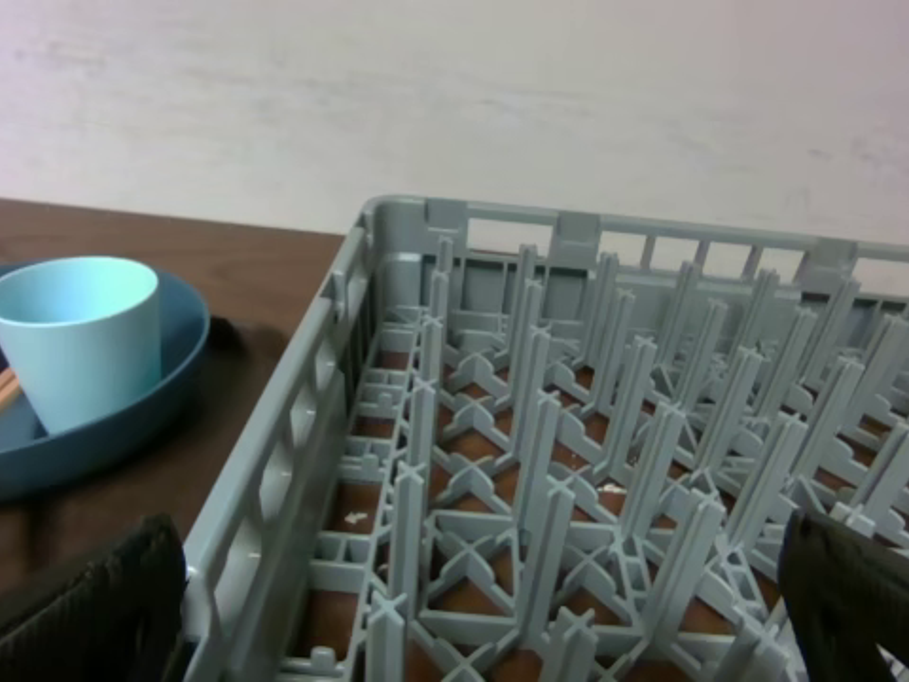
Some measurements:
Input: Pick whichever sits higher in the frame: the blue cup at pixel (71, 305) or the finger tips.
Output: the blue cup at pixel (71, 305)
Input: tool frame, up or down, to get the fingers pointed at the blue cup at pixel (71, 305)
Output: down
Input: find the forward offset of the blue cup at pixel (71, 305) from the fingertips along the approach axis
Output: 9.1 inches
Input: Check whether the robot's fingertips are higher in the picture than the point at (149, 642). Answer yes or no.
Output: yes
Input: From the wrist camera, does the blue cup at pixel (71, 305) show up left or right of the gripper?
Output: left
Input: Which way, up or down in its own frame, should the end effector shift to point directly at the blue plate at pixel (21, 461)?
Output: down
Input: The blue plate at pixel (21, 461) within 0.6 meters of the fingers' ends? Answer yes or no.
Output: yes
